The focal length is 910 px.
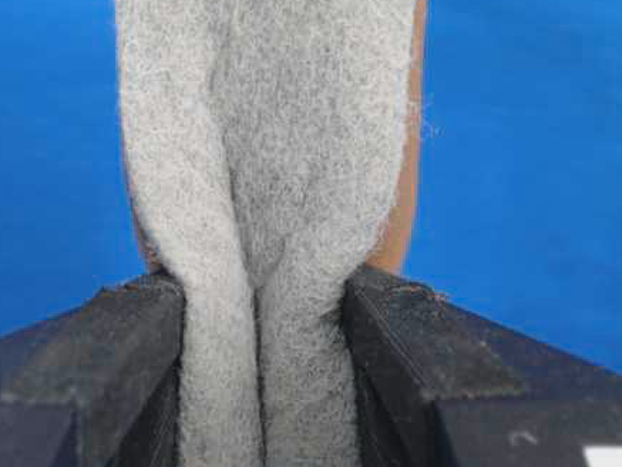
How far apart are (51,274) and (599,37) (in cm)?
17.3

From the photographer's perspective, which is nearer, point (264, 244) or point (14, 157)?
point (264, 244)

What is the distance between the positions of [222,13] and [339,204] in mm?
31

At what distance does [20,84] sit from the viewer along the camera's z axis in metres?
0.271

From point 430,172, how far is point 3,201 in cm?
12.5

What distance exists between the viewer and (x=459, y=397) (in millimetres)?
87

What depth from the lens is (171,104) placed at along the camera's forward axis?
12.5cm

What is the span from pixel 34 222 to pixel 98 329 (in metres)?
0.169

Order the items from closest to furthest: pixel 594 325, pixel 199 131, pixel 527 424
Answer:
pixel 527 424 → pixel 199 131 → pixel 594 325

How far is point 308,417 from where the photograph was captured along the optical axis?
0.138m

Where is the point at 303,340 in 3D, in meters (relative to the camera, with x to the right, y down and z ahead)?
(-0.001, 0.016, 0.135)

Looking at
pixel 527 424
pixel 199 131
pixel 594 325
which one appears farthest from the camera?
pixel 594 325

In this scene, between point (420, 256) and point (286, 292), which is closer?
point (286, 292)

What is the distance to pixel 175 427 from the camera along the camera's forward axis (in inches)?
5.42

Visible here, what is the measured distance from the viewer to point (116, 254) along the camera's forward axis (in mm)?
259

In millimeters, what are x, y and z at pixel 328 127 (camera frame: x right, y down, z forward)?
(2, -15, 126)

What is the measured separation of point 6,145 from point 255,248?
0.158 m

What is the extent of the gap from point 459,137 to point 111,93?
0.104 metres

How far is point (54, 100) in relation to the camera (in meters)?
0.270

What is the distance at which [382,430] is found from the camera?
0.121 meters

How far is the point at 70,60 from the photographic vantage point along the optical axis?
0.895 ft

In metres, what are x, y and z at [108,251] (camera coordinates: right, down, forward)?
(-0.058, 0.005, 0.259)

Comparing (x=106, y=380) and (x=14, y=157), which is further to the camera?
(x=14, y=157)
